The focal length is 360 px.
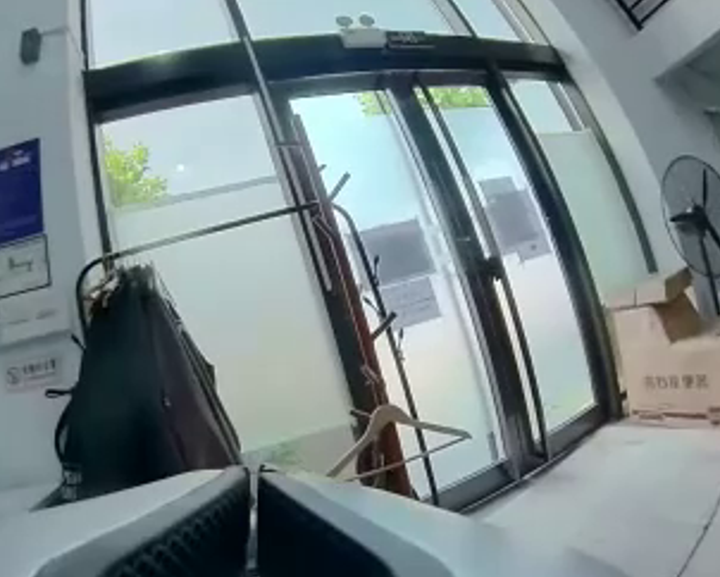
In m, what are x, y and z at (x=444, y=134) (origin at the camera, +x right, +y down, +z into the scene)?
(0.533, -0.910, 2.128)

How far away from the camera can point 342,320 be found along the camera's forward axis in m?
1.637

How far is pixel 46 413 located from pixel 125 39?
2.285m

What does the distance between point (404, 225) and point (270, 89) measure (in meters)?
1.044

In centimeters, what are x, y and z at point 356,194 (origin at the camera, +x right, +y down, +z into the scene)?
(-0.8, -49.3, 189.1)

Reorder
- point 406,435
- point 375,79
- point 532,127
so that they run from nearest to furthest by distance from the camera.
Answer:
point 406,435 → point 375,79 → point 532,127

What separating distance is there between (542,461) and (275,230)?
193.7cm

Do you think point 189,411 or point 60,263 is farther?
point 60,263

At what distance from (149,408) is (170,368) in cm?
12.8

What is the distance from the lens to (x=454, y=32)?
2.554 m

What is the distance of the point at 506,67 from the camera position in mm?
2553

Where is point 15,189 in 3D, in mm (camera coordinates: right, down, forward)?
(-1323, -411, 977)

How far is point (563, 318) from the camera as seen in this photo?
2.247m

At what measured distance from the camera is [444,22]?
260.5 centimetres

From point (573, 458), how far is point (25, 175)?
3.050m

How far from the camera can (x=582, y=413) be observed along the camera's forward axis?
2.134 meters

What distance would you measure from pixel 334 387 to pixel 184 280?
0.853m

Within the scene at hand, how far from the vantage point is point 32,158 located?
1.022 m

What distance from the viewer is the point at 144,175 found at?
1.533 m

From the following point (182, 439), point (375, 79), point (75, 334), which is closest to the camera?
point (182, 439)

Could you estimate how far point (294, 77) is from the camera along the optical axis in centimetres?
186.3

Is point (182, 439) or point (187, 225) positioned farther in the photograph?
point (187, 225)

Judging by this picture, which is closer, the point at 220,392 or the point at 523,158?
the point at 220,392
